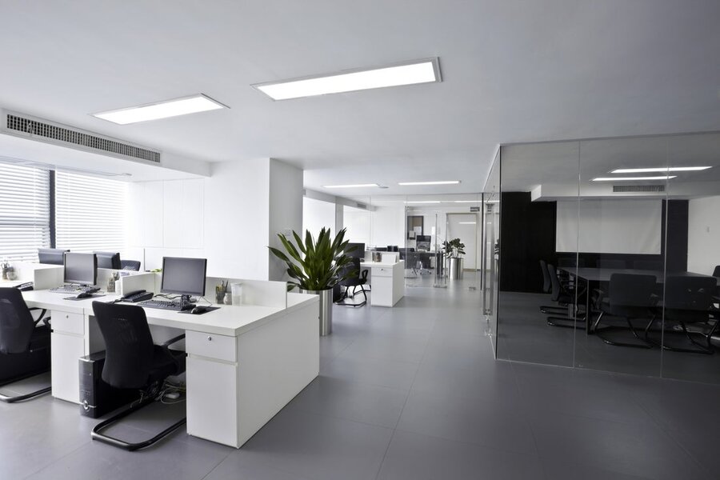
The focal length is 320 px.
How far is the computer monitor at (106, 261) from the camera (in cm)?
420.7
